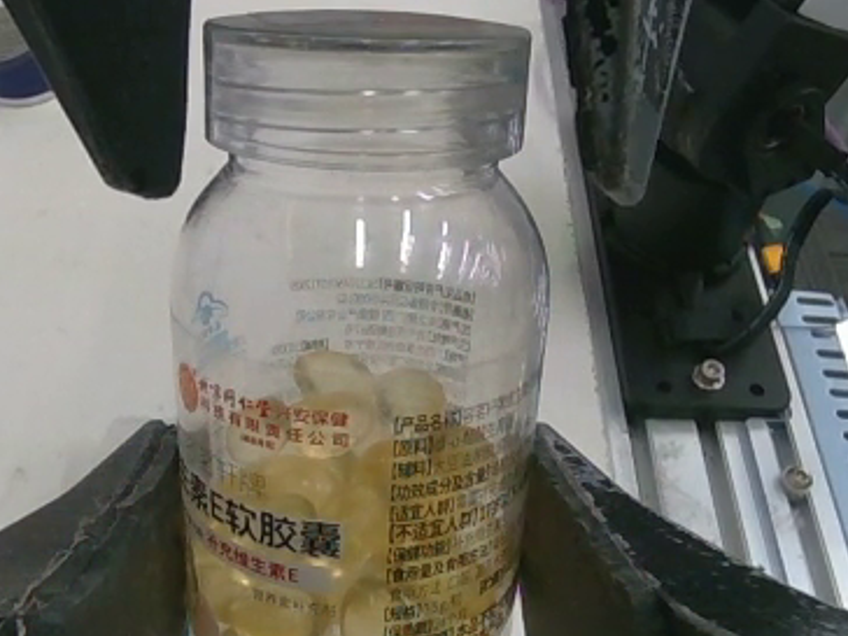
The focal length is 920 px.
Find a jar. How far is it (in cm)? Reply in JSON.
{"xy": [362, 280], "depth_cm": 10.4}
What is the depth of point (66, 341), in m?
0.397
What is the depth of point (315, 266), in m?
0.104
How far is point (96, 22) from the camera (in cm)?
13.0
